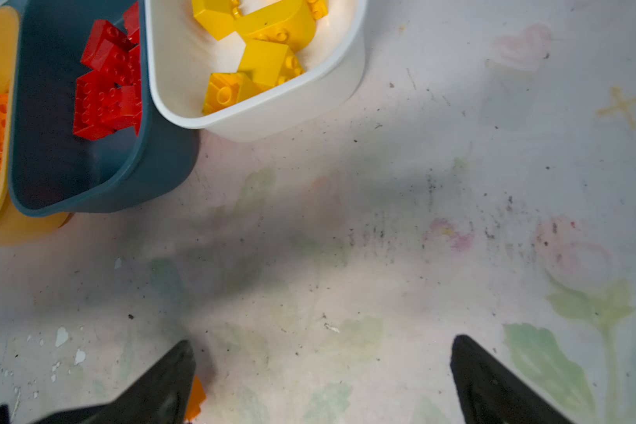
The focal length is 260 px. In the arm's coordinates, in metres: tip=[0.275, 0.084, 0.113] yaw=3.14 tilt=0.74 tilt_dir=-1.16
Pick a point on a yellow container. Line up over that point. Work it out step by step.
Yellow container: at (8, 227)
Where the gripper would land: (366, 302)
Gap right in the image ≈ -0.336 m
Gap up in the image ≈ 0.057 m
Image right, in the arm's axes = (cos(yaw), sin(yaw)) = (cos(3.14), sin(3.14)) = (-1.000, 0.002)
Image up, in the arm's axes = (-sin(yaw), cos(yaw)) = (-0.002, -1.000)
Move = gap right × image right + gap up × image up = -0.336 × (-1.000, 0.002) + 0.057 × (-0.002, -1.000) = (0.336, -0.058) m
New position = tip + move = (0.275, 0.084) + (0.336, -0.058) = (0.611, 0.026) m
Distance to move = √(0.336² + (-0.058)²) = 0.341 m
Lined up to begin with (within 0.02 m)? 0.341 ≥ 0.02, so no
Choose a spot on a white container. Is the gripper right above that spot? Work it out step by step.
White container: at (185, 54)
Where the gripper would land: (366, 302)
Gap right in the image ≈ -0.144 m
Gap up in the image ≈ 0.195 m
Image right, in the arm's axes = (cos(yaw), sin(yaw)) = (cos(3.14), sin(3.14)) = (-1.000, 0.002)
Image up, in the arm's axes = (-sin(yaw), cos(yaw)) = (-0.002, -1.000)
Move = gap right × image right + gap up × image up = -0.144 × (-1.000, 0.002) + 0.195 × (-0.002, -1.000) = (0.144, -0.195) m
New position = tip + move = (0.275, 0.084) + (0.144, -0.195) = (0.419, -0.111) m
Distance to move = √(0.144² + (-0.195)²) = 0.242 m
Lined up (within 0.02 m)? 0.242 ≥ 0.02, so no
